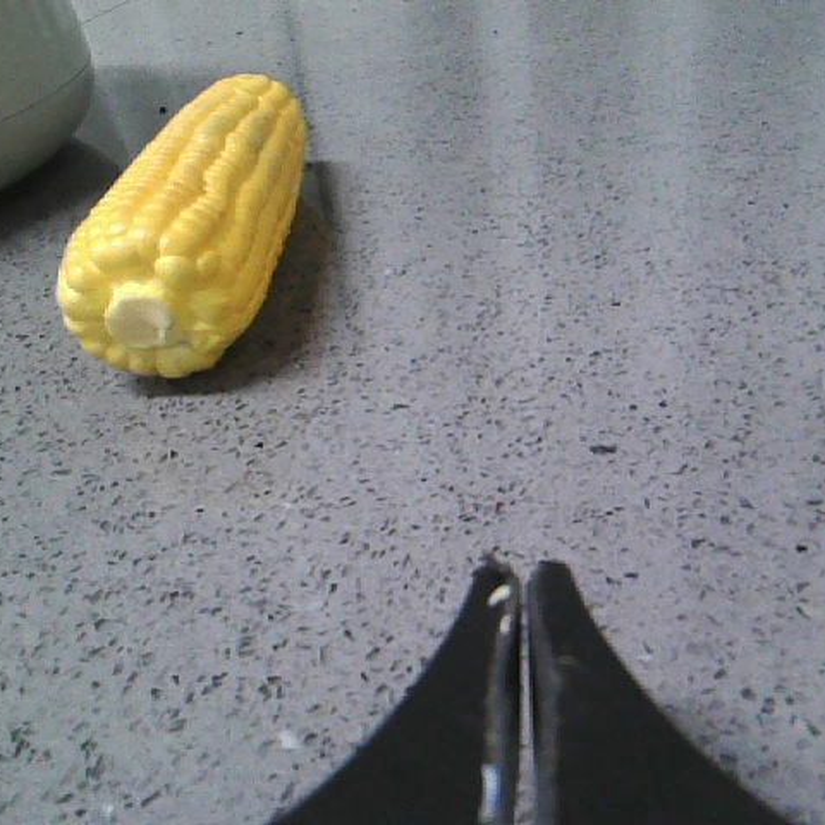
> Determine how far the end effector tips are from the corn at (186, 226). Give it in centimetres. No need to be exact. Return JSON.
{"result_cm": 14}
